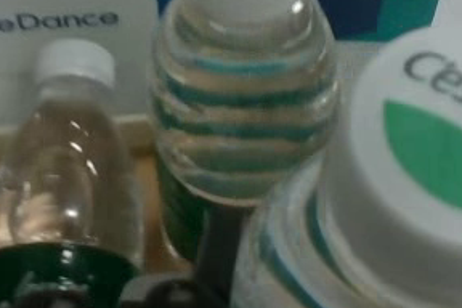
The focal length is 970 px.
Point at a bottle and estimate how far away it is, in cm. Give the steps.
Position in the image: (246, 90)
Endpoints: (150, 86), (336, 63)
Size in the image = sqrt((336 - 150)^2 + (86 - 63)^2) = 187 px
Actual size ≈ 5.8 cm
Distance from the camera = focal length * actual size / size in the image = 970 * 5.8 / 187 = 30.1 cm
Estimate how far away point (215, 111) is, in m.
0.280
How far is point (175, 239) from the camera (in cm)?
35.2
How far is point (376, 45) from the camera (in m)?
0.416
